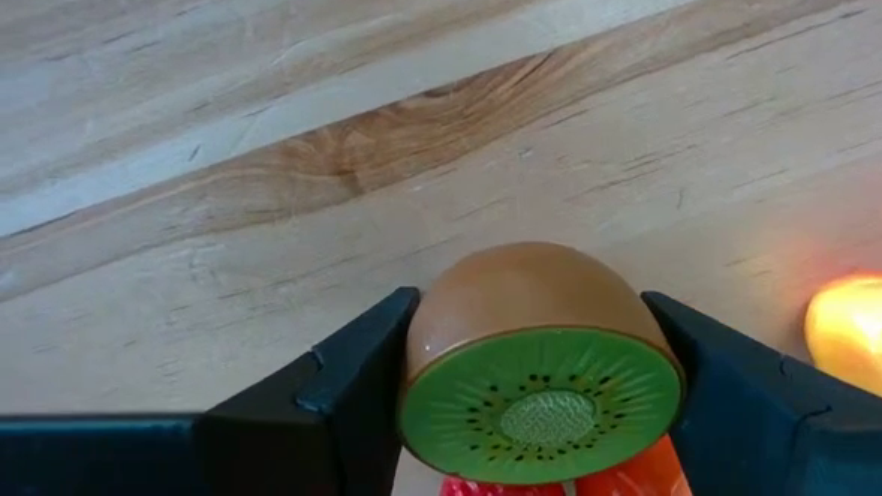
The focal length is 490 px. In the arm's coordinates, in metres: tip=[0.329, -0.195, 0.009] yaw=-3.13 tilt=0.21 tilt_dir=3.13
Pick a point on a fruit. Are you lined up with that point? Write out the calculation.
Fruit: at (544, 393)
Going straight down, the gripper lands at: (526, 314)
Offset right in the image ≈ -0.007 m (measured parallel to the ground, though from here the point appears right of the landing spot)
Offset up in the image ≈ 0.004 m
Image right, in the arm's axes = (cos(yaw), sin(yaw)) = (cos(-3.13), sin(-3.13)) = (-1.000, -0.012)
Image up, in the arm's axes = (-sin(yaw), cos(yaw)) = (0.012, -1.000)
Move = offset right × image right + offset up × image up = -0.007 × (-1.000, -0.012) + 0.004 × (0.012, -1.000) = (0.007, -0.004) m
New position = tip + move = (0.329, -0.195) + (0.007, -0.004) = (0.336, -0.199) m
Distance to move = √(0.007² + (-0.004)²) = 0.008 m
Lined up (within 0.02 m)? 0.008 < 0.02, so yes
